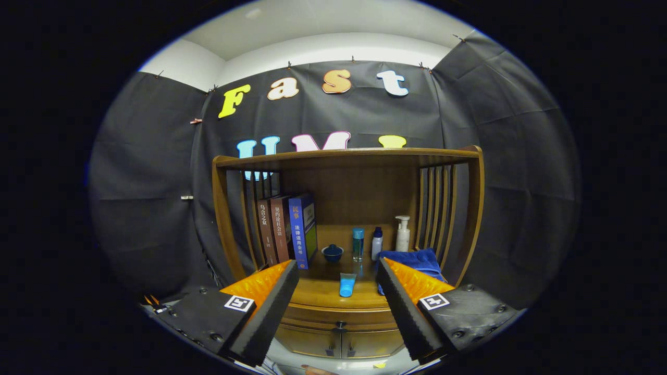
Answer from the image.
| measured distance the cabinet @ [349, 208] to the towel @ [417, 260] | 12.5 inches |
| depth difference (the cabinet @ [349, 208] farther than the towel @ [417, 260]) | 8.9 inches |
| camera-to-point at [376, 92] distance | 33.0 inches |
